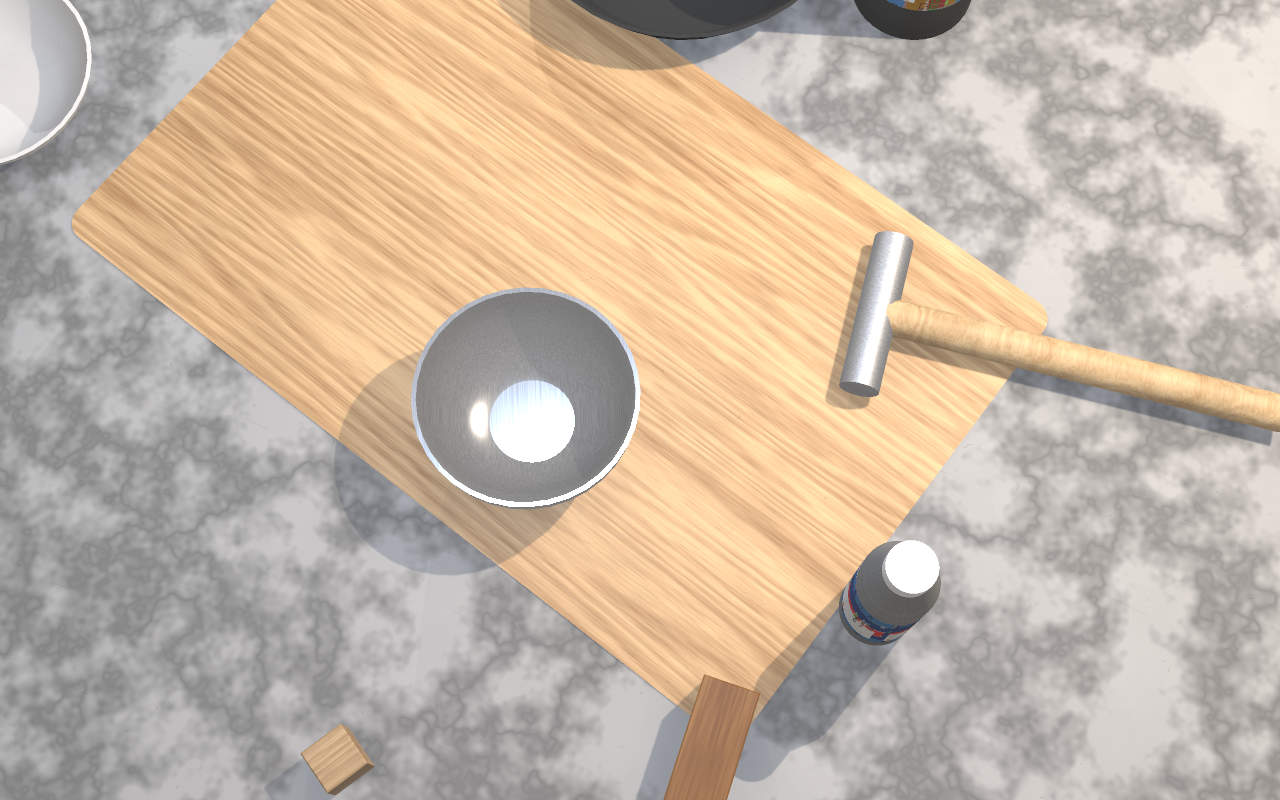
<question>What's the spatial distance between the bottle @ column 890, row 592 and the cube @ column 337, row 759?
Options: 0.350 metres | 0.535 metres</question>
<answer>0.350 metres</answer>
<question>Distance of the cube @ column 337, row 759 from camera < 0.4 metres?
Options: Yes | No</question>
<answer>No</answer>
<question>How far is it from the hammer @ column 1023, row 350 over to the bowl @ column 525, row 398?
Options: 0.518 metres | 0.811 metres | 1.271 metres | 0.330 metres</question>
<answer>0.330 metres</answer>
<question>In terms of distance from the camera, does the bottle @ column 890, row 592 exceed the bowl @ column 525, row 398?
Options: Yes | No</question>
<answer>No</answer>
